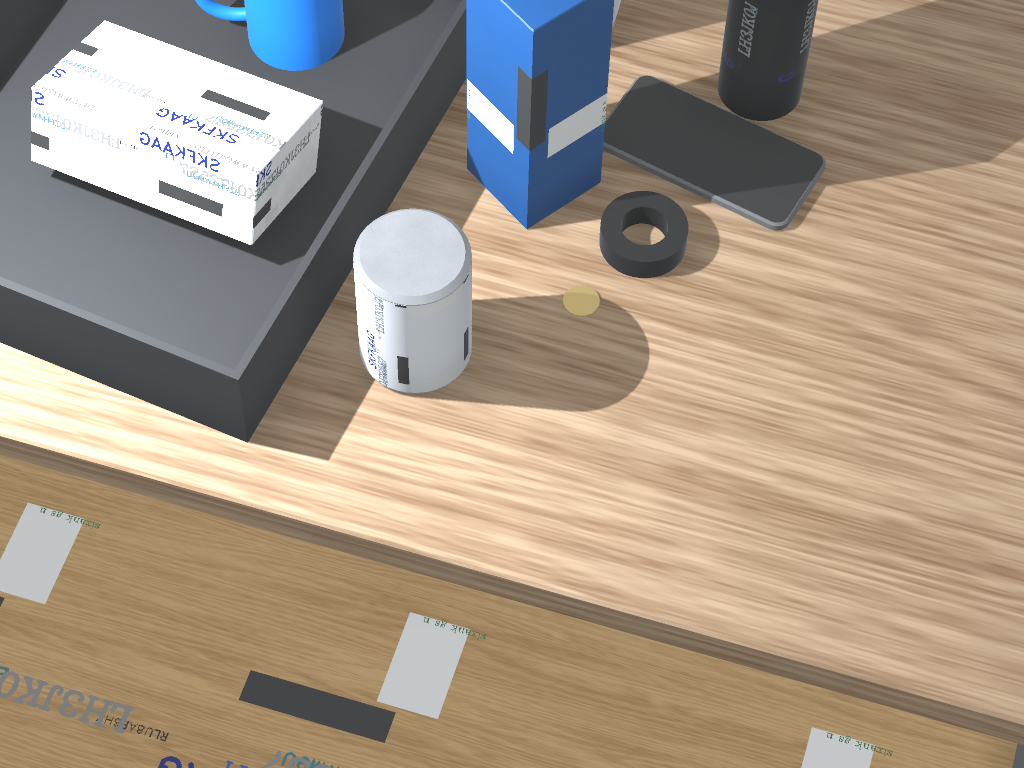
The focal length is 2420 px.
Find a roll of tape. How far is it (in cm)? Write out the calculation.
Location: (643, 213)
Edges: (600, 234), (687, 234)
Size in the image = 687 − 600 = 87 px
Actual size ≈ 5.9 cm
Depth = focal length × actual size / size in the image = 2420 × 5.9 / 87 = 164.1 cm
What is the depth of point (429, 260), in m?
1.50
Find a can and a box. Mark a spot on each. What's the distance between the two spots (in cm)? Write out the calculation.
Can: pixel (414, 300), depth ≈ 149.0 cm
Box: pixel (175, 131), depth ≈ 158.7 cm
Difference across the image ≈ 19.7 cm
Depth difference = 158.7 − 149.0 = 9.7 cm
Total distance = √(difference across the image² + depth difference²) = √(19.7² + 9.7²) = 22.0 cm
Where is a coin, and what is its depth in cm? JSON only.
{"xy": [581, 301], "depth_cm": 162.0}
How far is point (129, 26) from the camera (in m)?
1.74
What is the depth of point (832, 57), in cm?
174.0
